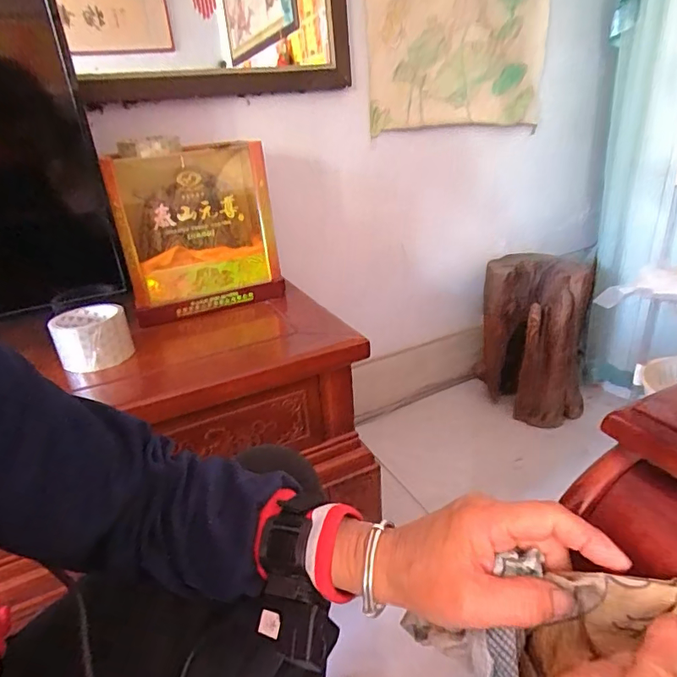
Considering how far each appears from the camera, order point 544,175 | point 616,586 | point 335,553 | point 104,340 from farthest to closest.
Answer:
point 544,175 → point 104,340 → point 335,553 → point 616,586

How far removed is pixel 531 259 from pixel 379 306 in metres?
0.409

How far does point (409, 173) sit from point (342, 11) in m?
0.368

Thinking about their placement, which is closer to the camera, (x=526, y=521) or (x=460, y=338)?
(x=526, y=521)

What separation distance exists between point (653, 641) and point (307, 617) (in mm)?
184

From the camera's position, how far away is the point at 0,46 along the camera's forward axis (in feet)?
3.791

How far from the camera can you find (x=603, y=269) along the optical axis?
119.9 cm

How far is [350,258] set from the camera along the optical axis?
1264 millimetres

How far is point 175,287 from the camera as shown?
2.464 feet

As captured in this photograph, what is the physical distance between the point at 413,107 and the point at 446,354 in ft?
2.154

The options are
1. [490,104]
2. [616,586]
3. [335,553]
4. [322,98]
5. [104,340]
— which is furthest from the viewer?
[490,104]

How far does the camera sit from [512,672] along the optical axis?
0.795 feet

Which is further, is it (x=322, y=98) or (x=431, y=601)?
(x=322, y=98)

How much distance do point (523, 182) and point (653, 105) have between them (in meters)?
0.328

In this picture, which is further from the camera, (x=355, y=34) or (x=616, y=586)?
(x=355, y=34)

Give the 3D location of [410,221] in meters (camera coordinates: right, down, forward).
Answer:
(0.189, -0.306, 1.230)

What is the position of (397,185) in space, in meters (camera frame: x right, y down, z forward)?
(0.146, -0.379, 1.169)

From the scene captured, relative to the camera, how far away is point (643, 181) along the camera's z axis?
3.764 ft

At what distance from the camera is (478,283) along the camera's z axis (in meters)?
1.355

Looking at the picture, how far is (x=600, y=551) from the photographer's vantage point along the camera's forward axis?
24.9cm

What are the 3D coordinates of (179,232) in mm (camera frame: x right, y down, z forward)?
(-245, -164, 728)

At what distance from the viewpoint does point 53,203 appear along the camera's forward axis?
4.001 feet

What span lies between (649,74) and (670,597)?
127.0 cm
